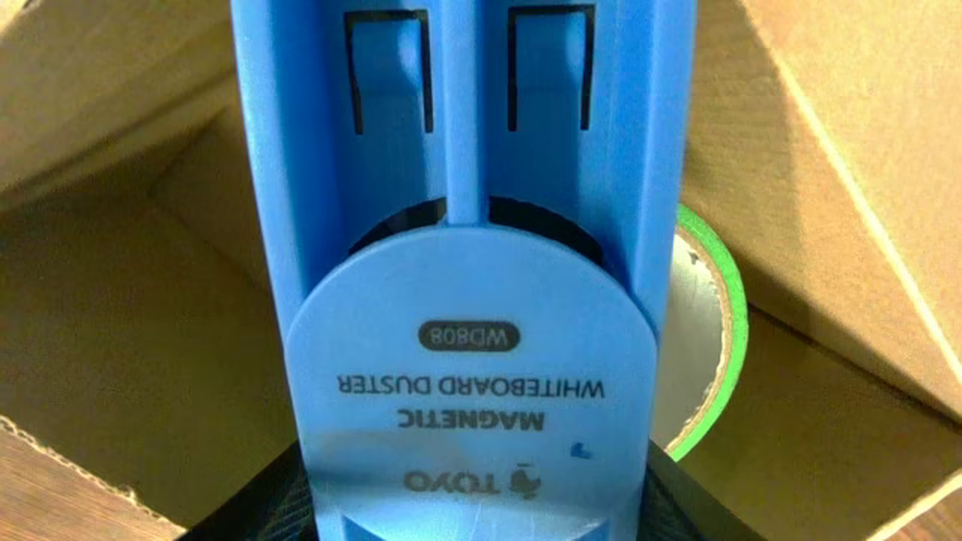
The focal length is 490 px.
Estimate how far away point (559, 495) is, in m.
0.069
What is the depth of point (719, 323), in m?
0.121
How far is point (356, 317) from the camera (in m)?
0.063
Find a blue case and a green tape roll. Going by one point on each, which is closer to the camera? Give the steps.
Blue case: pixel (462, 110), depth ~ 5.9 cm
Green tape roll: pixel (707, 322), depth ~ 12.3 cm
Depths: 5.9 < 12.3
Answer: blue case
